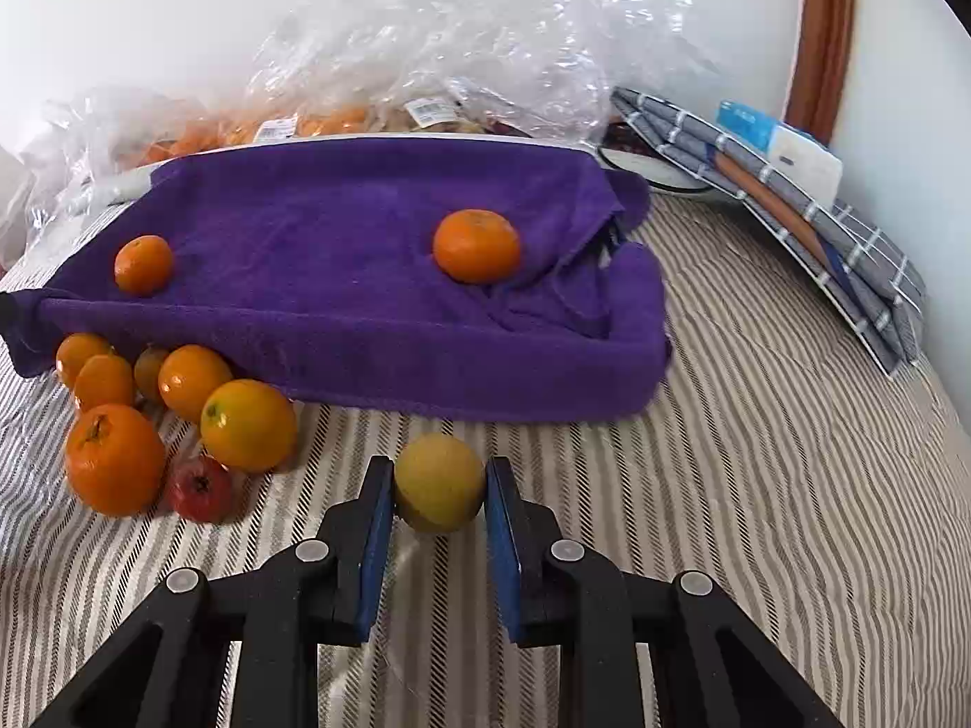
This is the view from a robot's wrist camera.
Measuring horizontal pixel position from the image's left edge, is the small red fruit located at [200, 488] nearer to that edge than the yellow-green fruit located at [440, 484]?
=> Yes.
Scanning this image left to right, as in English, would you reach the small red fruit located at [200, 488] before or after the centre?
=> Before.
